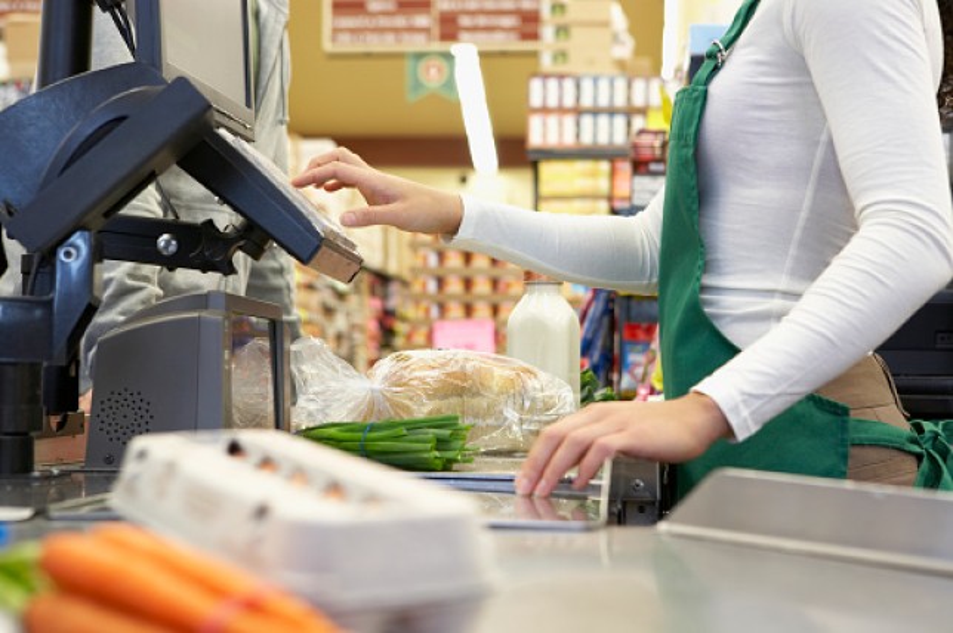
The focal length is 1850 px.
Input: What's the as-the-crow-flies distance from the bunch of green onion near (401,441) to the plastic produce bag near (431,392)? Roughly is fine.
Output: roughly 0.3 m
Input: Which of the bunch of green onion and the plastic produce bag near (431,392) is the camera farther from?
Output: The plastic produce bag, by depth.
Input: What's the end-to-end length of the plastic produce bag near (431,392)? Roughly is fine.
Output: Roughly 0.4 m at its longest.
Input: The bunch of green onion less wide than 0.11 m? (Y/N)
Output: Y
